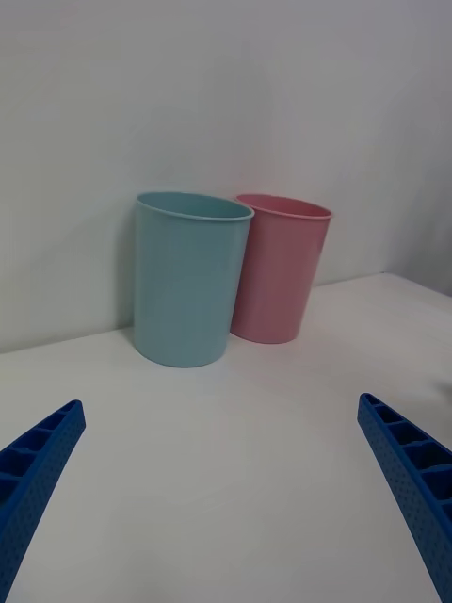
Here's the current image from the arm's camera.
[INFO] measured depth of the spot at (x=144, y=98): 49.3 centimetres.
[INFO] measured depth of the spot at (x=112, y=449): 38.4 centimetres.
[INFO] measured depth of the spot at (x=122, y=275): 58.3 centimetres.
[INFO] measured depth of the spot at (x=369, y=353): 63.8 centimetres.
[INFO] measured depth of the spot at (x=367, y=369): 59.3 centimetres.
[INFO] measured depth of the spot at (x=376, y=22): 67.5 centimetres.
